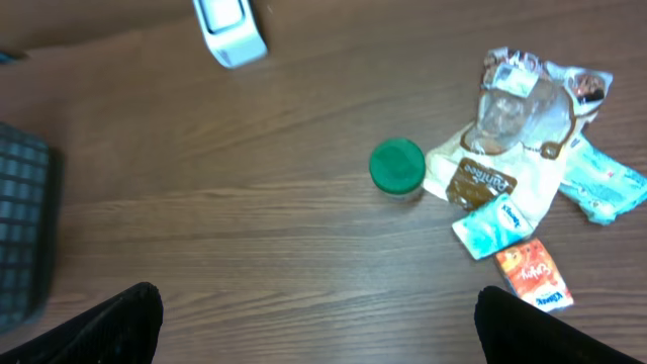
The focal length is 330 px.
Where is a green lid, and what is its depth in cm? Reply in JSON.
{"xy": [396, 165], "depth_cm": 38.2}
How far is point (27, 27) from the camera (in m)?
0.74
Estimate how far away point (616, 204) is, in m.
0.35
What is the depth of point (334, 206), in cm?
47.9
